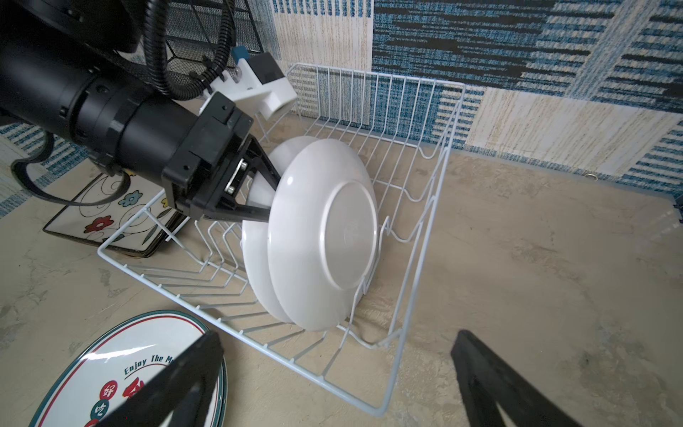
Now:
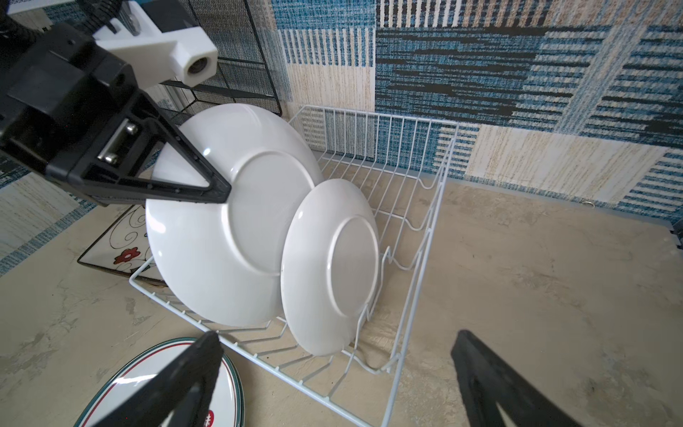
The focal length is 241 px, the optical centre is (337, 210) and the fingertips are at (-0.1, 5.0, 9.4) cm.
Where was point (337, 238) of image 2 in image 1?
[329, 203]
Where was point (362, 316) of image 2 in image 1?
[358, 290]
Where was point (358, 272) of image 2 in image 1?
[355, 243]
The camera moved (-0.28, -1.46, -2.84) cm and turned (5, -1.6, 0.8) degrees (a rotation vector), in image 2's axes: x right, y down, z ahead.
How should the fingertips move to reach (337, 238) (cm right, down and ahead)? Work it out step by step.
In image 1: (329, 203)
Lens distortion: small, but non-square pixels can throw off triangulation
Depth by eye ≈ 25.6 cm
Right of the camera ≈ -0.1 cm
Down from the camera ≈ 2.8 cm
Offset = (right, down, depth) − fingertips = (-0.1, 2.8, 25.6) − (-0.1, 5.0, 9.4) = (0.0, -2.2, 16.2) cm
Between the fingers? no
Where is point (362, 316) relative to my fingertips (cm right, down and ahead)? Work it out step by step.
In image 1: (358, 290)
Lens distortion: small
Corrected for the turn = (358, 290) rotated by (-5, 1.6, -0.8) degrees = (367, 314)
Shift in x = 367 − 362 = 5 px, too small to triangulate
Depth by eye ≈ 29.1 cm
Right of the camera ≈ 3.0 cm
Down from the camera ≈ 12.0 cm
Offset = (right, down, depth) − fingertips = (3.0, 12.0, 29.1) − (-0.1, 5.0, 9.4) = (3.1, 7.0, 19.7) cm
Between the fingers? no
